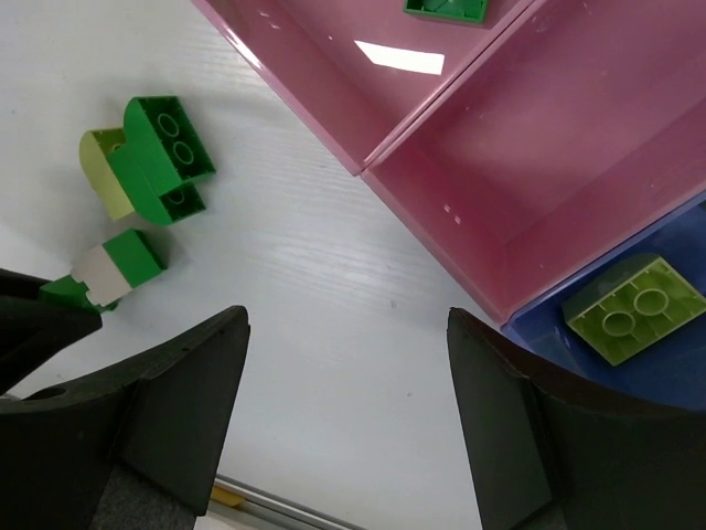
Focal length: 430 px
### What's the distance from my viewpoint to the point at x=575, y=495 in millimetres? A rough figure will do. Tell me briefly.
Somewhere near 64 mm.

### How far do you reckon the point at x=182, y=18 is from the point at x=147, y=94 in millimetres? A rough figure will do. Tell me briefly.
Around 48 mm.

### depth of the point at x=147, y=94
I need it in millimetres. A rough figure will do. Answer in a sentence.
I'd say 245 mm.

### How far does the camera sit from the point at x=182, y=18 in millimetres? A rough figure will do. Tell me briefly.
Depth: 224 mm.

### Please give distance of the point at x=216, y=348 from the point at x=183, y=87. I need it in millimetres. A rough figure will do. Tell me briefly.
Best guess: 179 mm.

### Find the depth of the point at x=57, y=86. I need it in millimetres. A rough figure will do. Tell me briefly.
Roughly 260 mm.

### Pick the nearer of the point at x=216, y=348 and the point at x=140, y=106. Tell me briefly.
The point at x=216, y=348, it seems.

